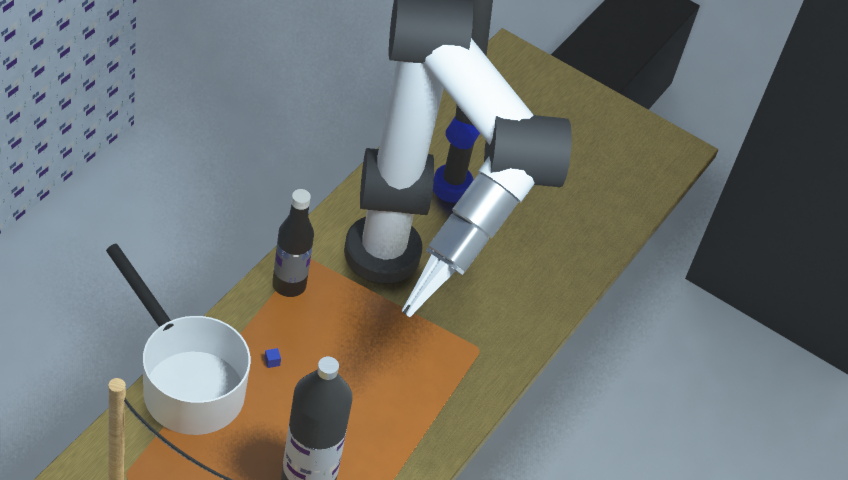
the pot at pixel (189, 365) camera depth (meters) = 2.73
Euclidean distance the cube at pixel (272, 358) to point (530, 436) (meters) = 1.22
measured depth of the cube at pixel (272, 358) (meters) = 2.74
